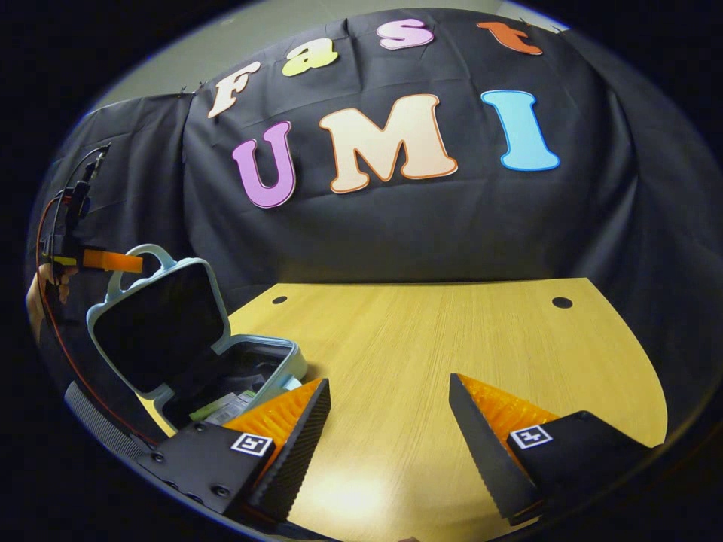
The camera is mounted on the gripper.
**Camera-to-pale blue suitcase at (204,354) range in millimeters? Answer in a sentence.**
The estimated depth of the pale blue suitcase at (204,354) from the camera is 405 mm.

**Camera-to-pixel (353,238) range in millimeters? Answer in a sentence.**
The estimated depth of pixel (353,238) from the camera is 718 mm.

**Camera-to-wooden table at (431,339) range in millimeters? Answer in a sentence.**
The estimated depth of the wooden table at (431,339) from the camera is 468 mm.

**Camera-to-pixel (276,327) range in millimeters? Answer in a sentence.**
The estimated depth of pixel (276,327) from the camera is 624 mm.

